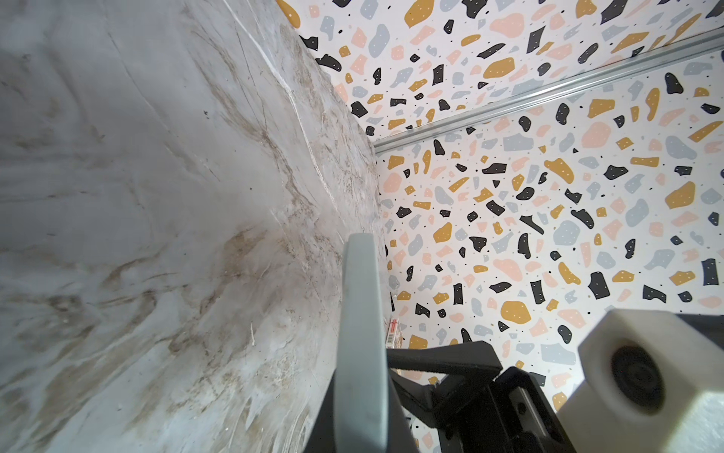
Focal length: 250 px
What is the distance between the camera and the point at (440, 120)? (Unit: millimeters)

About 715 millimeters.

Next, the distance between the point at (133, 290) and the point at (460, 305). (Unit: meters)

Just about 0.687 meters.

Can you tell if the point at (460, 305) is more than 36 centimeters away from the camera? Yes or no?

yes

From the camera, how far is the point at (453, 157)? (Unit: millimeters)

Maybe 723 millimeters.

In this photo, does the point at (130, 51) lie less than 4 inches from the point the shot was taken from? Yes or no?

no

